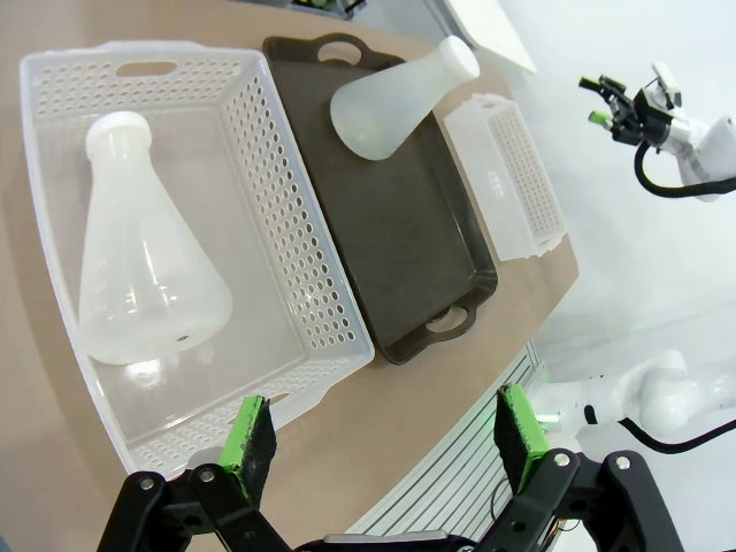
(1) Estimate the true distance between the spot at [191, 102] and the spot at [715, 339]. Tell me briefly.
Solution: 1848 mm or so.
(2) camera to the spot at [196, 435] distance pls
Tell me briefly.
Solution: Roughly 268 mm from the viewpoint.
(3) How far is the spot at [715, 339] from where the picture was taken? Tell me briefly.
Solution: 1243 mm or so.
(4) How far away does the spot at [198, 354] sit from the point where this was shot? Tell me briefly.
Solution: I'd estimate 312 mm.
